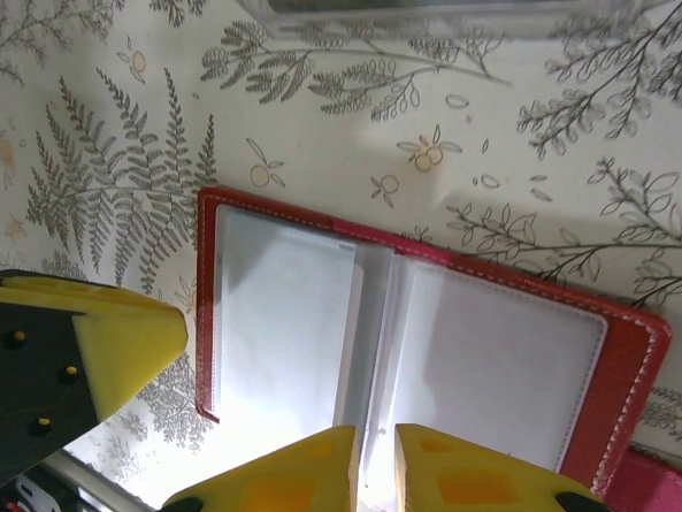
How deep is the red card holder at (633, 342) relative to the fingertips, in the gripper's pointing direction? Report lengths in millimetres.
22 mm.
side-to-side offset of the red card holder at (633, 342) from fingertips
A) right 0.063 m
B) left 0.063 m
A)
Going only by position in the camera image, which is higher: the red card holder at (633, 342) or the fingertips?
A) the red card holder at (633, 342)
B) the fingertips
A)
